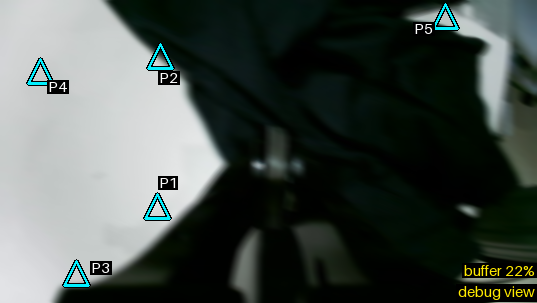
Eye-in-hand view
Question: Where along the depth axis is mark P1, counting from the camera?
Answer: approx. 0.180 m

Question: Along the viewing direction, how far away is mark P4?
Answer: approx. 0.186 m

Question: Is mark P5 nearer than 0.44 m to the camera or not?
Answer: yes

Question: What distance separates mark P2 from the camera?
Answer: approx. 0.198 m

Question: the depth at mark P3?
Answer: approx. 0.169 m

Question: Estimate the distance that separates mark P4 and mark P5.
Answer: approx. 0.392 m

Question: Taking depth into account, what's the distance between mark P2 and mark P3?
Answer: approx. 0.184 m

